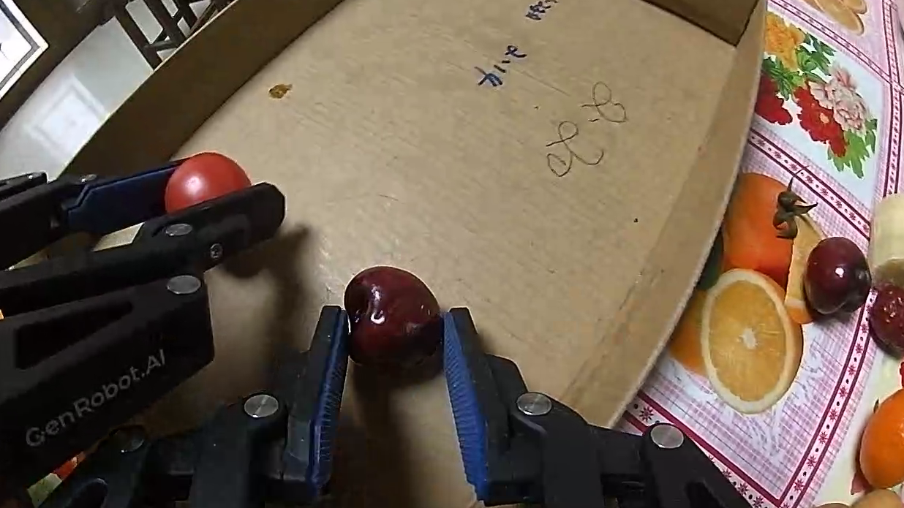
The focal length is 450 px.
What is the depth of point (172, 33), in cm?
141.3
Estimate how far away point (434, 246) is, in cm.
14.7
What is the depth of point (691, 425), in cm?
10.2
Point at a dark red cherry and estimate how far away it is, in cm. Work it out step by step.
Location: (393, 313)
Opposite edges: (392, 267), (392, 373)
Span in the image = 373 − 267 = 106 px
Physical span ≈ 2.9 cm
Depth = focal length × physical span / span in the image = 450 × 2.9 / 106 = 12.3 cm
